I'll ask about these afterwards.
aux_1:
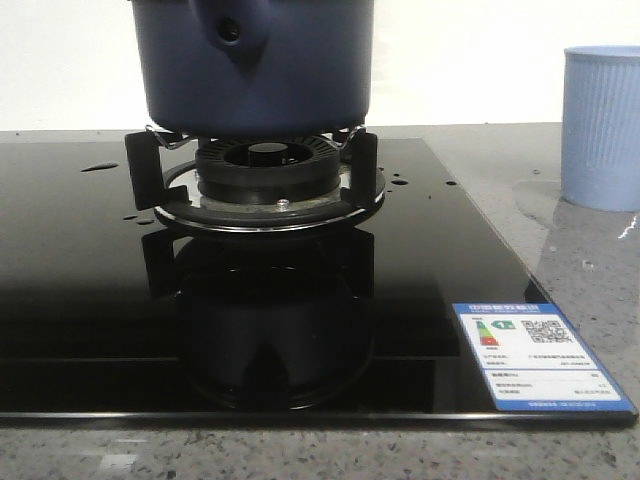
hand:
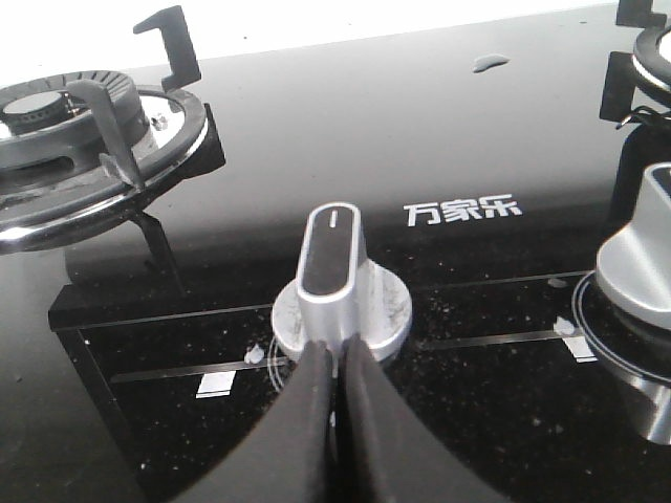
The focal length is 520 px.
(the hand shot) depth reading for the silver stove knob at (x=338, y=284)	11.2 cm.
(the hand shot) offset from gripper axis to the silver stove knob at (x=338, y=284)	Right by 0.1 cm; up by 2.2 cm.
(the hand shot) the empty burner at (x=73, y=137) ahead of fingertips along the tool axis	18.7 cm.
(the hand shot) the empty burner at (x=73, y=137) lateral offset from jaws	Left by 13.9 cm.
